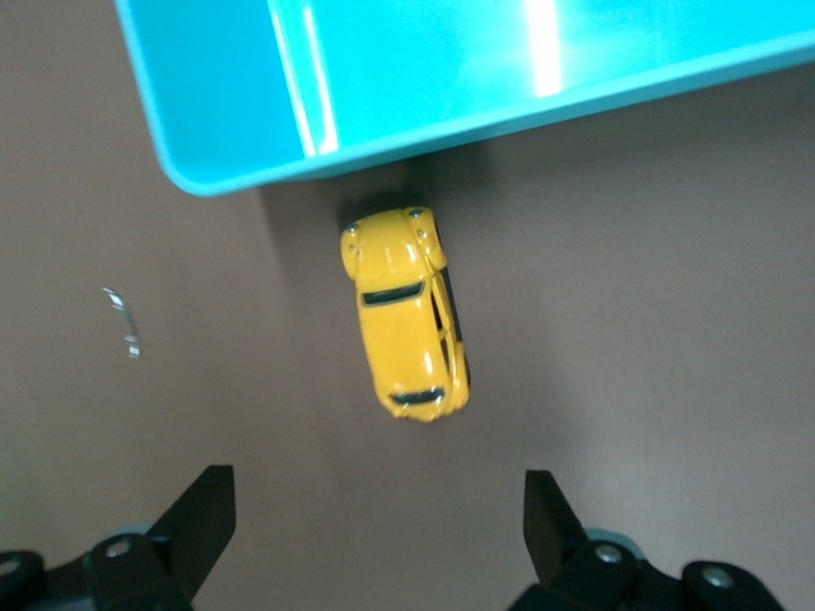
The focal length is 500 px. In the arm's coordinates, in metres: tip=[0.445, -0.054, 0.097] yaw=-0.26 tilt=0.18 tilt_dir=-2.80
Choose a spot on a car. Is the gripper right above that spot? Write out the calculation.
Car: at (395, 260)
Going straight down, the gripper lands at: (413, 409)
Offset right in the image ≈ -0.008 m
Offset up in the image ≈ 0.071 m
Image right, in the arm's axes = (cos(yaw), sin(yaw)) = (cos(-0.26), sin(-0.26)) = (0.966, -0.257)
Image up, in the arm's axes = (-sin(yaw), cos(yaw)) = (0.257, 0.966)
Move = offset right × image right + offset up × image up = -0.008 × (0.966, -0.257) + 0.071 × (0.257, 0.966) = (0.011, 0.071) m
New position = tip + move = (0.445, -0.054) + (0.011, 0.071) = (0.456, 0.017) m
Distance to move = √(0.011² + 0.071²) = 0.072 m
Lined up (within 0.02 m)? 0.072 ≥ 0.02, so no
